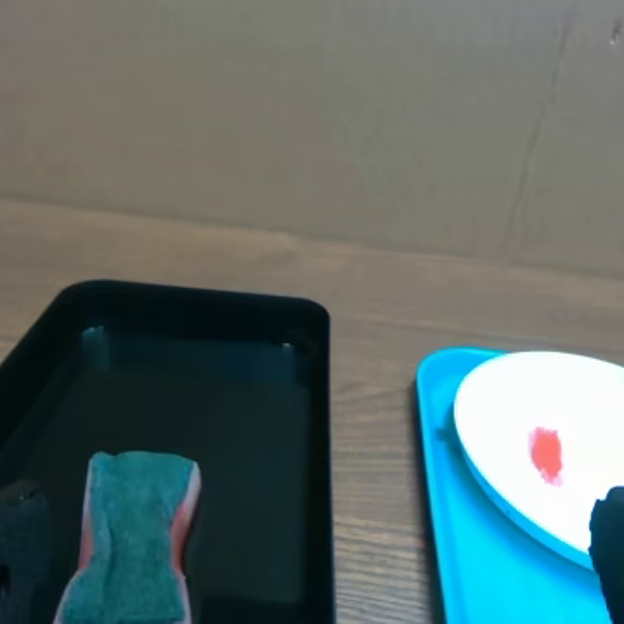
Prompt: Right or left: which way to slide the gripper toward the blue plate @ (508, 581)? Use a full sentence.
Response: To line up with the blue plate @ (508, 581), the gripper must shift right.

Prompt: left or right to line up w/ the white plate @ (574, 427)? Use a full sentence.
Response: Relative to the end effector, the white plate @ (574, 427) falls on the right.

Prompt: Report the distance the white plate @ (574, 427) lies ahead of the fingertips along the gripper's heading. Use a full sentence.
Response: The axial distance from the jaws to the white plate @ (574, 427) is 9.2 inches.

Prompt: With depth held fixed, what translation aligns the gripper with the sponge @ (127, 586)? Use a full sentence.
Response: You point straight at the sponge @ (127, 586) after moving 3.1 inches left and 4.8 inches down.

